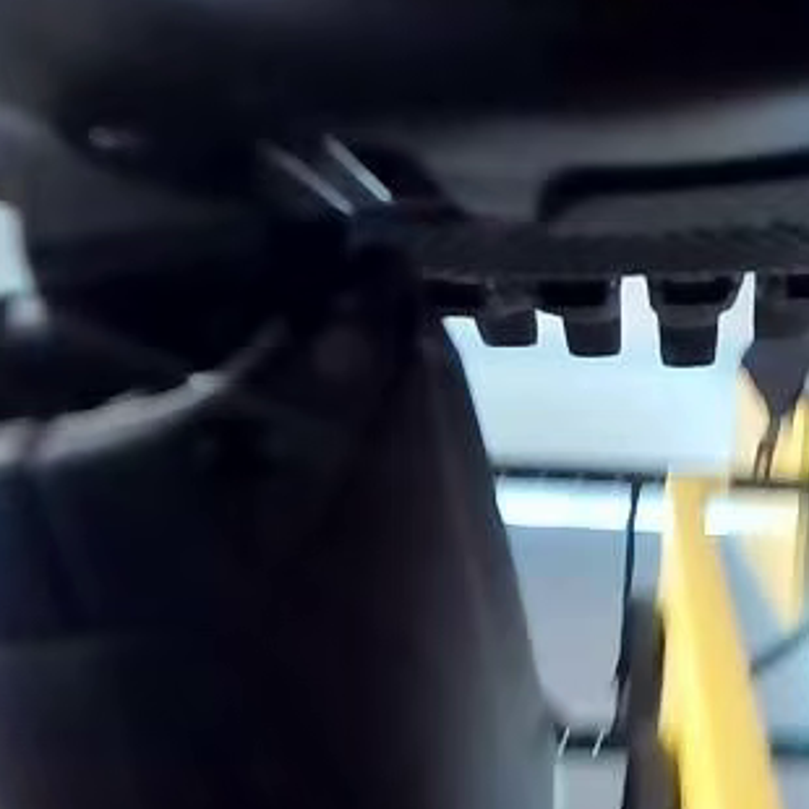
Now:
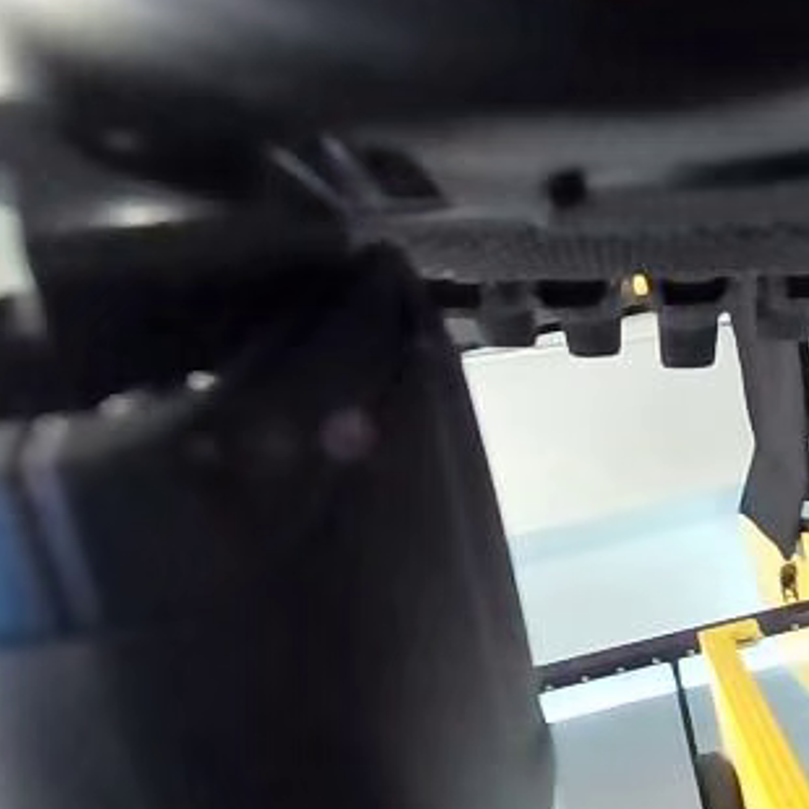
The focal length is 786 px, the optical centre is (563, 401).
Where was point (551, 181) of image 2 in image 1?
on the gripper
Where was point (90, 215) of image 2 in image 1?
moved
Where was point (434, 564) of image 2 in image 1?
on the gripper
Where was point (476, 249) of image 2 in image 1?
on the gripper
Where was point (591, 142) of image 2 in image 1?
on the gripper
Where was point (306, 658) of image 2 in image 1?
on the gripper
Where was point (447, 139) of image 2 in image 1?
on the gripper
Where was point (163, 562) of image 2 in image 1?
on the gripper
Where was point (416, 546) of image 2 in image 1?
on the gripper
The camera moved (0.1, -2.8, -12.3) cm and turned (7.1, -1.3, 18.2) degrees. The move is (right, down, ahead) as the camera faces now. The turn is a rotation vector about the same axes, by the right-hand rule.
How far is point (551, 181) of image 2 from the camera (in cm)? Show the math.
In image 1: it moves with the camera, so can't triangulate
Depth ≈ 5.9 cm
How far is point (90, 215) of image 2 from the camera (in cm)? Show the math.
In image 1: it moved, so can't triangulate
Depth ≈ 5.5 cm
